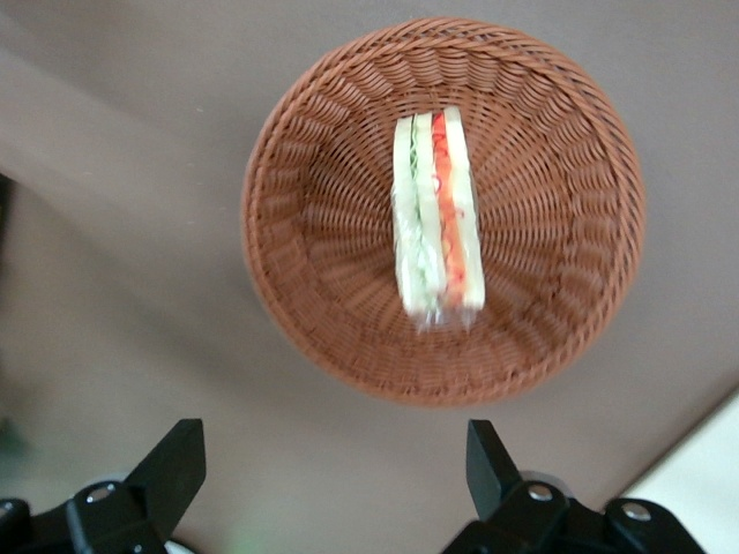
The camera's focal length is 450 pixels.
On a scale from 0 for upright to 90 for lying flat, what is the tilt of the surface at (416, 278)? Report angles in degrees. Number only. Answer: 51
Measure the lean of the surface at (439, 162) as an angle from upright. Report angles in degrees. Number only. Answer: 43
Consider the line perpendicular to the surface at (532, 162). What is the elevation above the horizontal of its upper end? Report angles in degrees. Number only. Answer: 83
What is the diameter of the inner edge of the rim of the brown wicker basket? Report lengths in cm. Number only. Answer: 27.5
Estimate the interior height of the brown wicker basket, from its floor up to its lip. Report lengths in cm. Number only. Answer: 4.3
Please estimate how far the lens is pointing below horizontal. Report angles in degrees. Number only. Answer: 68
